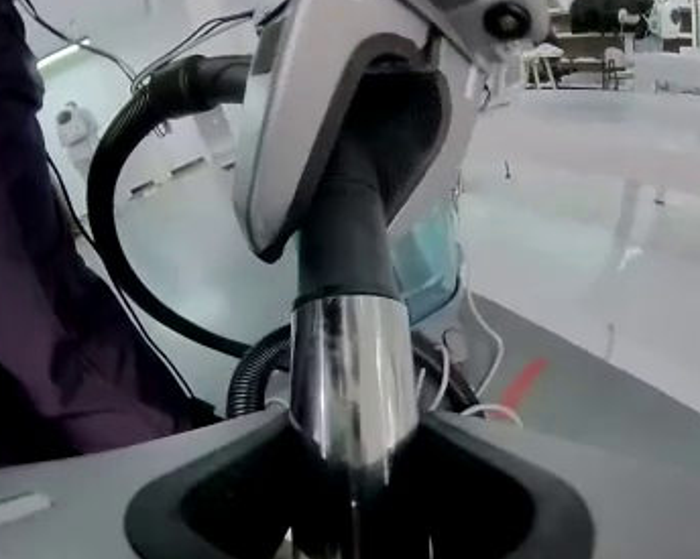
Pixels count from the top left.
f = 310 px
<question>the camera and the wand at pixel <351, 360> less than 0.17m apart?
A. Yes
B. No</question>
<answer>A.</answer>
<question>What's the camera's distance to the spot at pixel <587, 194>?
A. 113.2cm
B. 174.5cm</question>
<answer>A.</answer>
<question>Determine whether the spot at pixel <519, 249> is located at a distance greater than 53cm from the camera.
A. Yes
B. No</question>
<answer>A.</answer>
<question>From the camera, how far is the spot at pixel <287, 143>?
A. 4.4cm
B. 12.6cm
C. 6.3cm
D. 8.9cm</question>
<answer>D.</answer>
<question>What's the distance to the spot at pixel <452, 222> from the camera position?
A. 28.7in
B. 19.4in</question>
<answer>B.</answer>
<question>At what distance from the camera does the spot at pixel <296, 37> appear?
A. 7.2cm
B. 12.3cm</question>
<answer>A.</answer>
